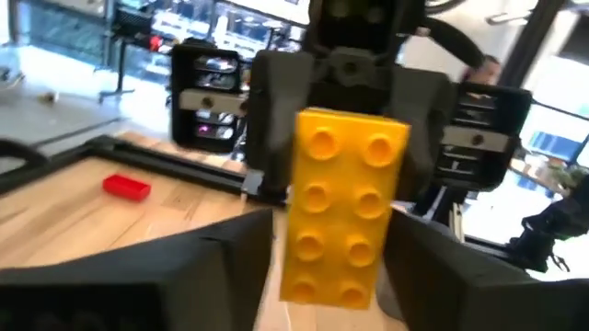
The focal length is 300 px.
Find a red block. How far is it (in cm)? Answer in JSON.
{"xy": [120, 185], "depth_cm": 48.3}
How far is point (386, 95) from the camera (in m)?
0.160
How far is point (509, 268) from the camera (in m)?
0.062
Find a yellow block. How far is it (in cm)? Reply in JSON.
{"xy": [351, 143], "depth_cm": 8.7}
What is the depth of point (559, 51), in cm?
403.0
